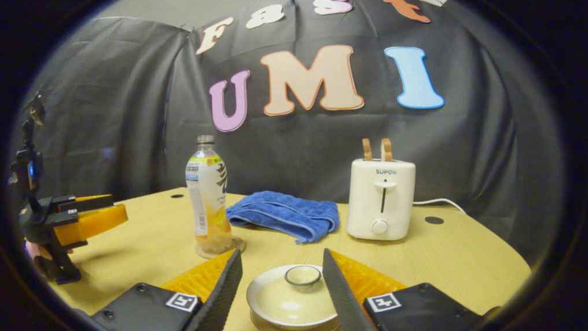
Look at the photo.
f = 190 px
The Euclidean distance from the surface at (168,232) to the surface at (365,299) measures 443 mm.
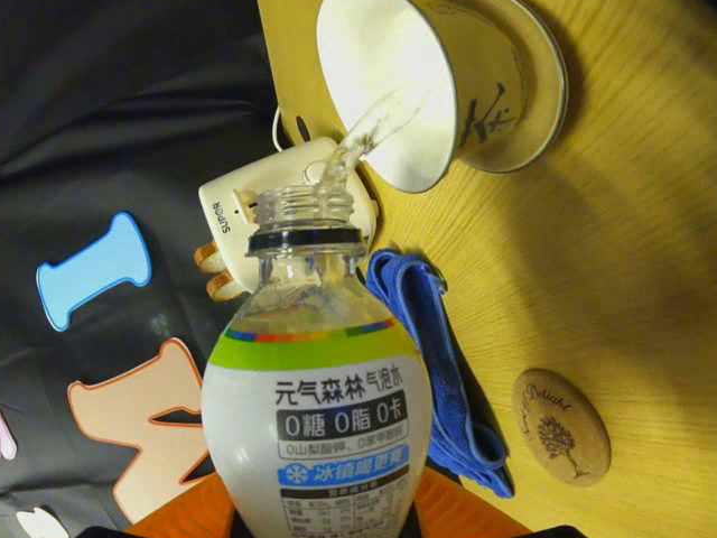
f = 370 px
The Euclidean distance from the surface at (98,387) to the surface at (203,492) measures 680 mm.
